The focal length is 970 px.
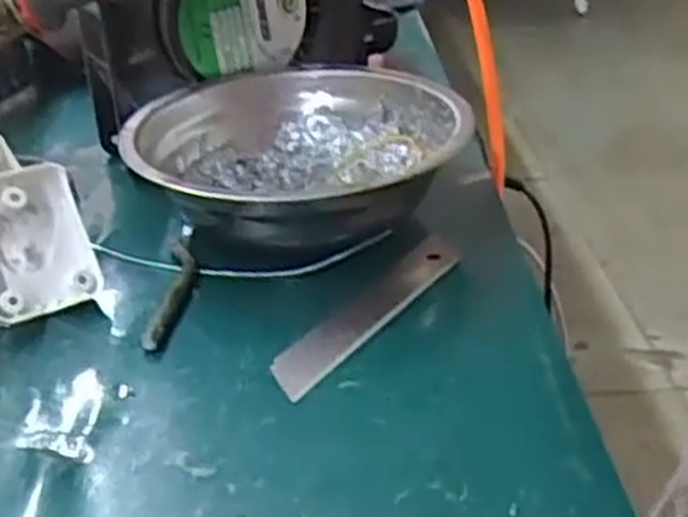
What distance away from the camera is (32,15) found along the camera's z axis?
14.23 inches

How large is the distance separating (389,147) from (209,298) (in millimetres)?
110

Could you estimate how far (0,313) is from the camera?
30.7 centimetres

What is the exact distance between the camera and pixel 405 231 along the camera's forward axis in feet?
1.16

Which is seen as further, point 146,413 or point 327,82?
point 327,82

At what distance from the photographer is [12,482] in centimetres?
25.0

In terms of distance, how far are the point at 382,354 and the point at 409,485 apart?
0.06 meters

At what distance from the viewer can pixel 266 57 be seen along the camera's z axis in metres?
0.43

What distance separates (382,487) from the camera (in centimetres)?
24.6

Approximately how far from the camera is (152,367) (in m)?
0.29

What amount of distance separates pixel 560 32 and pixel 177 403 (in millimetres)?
2740

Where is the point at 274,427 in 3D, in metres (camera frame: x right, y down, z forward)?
(-0.019, 0.047, 0.268)

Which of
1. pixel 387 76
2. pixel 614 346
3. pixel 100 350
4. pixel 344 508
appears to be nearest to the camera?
pixel 344 508

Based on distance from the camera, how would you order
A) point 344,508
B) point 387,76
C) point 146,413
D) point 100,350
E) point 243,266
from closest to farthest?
point 344,508 < point 146,413 < point 100,350 < point 243,266 < point 387,76

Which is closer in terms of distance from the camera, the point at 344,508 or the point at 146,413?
the point at 344,508

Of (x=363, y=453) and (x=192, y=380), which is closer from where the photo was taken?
(x=363, y=453)

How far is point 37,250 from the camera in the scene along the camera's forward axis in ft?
1.07

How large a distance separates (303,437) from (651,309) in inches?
53.29

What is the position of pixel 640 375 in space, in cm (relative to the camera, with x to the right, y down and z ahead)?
(43.2, 17.0, 141.8)

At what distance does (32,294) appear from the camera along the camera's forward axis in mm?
320

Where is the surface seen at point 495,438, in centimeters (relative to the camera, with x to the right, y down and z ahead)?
(4.1, 4.8, 26.1)

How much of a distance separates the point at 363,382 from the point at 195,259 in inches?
3.63

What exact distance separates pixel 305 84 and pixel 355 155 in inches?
1.54
